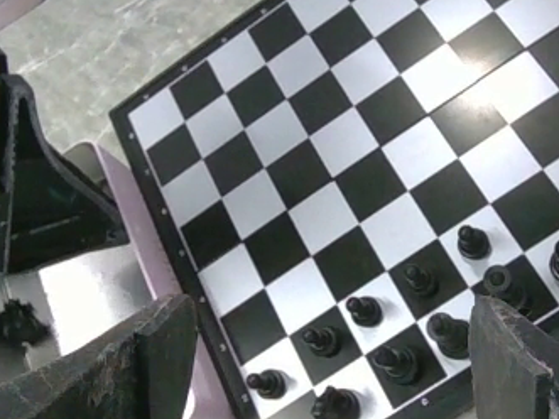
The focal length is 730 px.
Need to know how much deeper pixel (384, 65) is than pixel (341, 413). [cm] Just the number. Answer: 6.7
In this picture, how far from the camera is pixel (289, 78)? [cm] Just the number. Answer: 44.6
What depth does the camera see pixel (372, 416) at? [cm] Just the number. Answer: 35.5
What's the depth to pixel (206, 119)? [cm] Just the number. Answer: 46.3
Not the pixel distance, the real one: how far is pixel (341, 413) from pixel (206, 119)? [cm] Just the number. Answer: 20.4
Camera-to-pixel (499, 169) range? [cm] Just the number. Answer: 36.8
